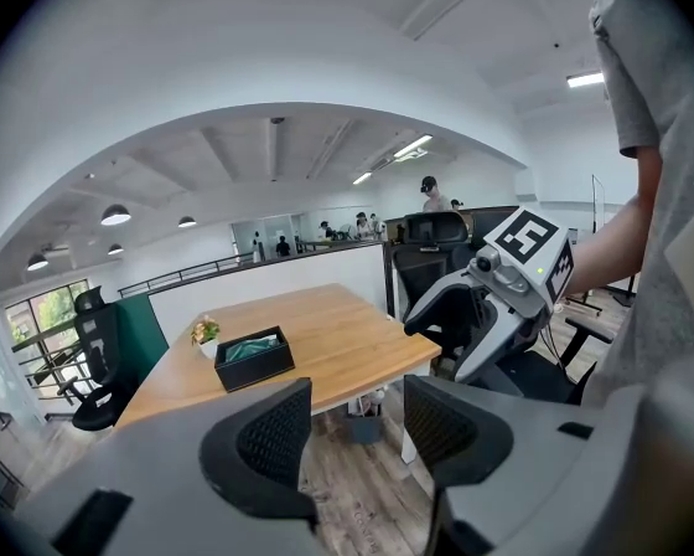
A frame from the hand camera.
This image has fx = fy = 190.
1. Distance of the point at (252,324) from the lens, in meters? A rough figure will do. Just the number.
0.85
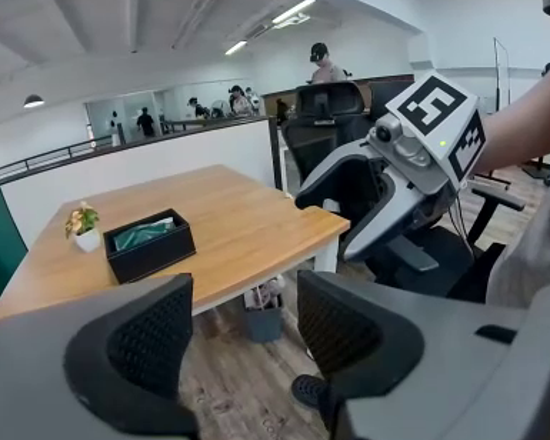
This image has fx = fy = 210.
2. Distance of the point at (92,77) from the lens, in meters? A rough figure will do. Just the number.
3.74
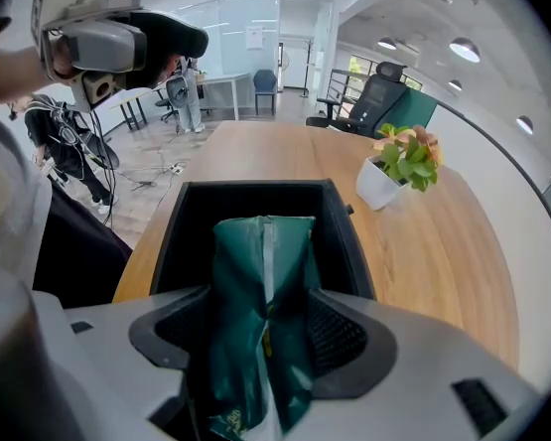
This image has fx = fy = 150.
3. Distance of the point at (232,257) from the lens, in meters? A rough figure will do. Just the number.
0.11
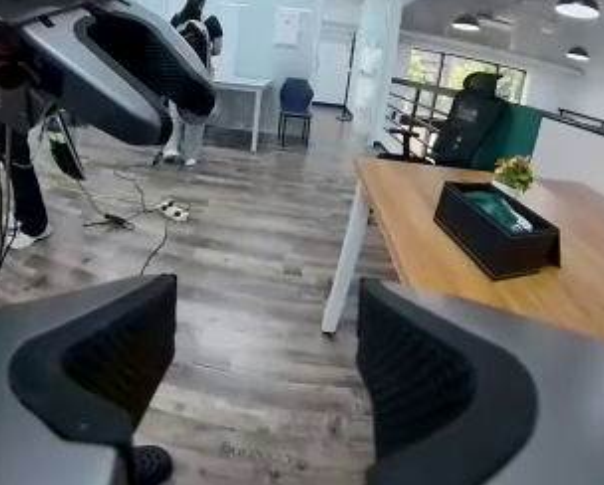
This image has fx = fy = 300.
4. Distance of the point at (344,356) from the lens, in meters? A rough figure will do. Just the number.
1.29
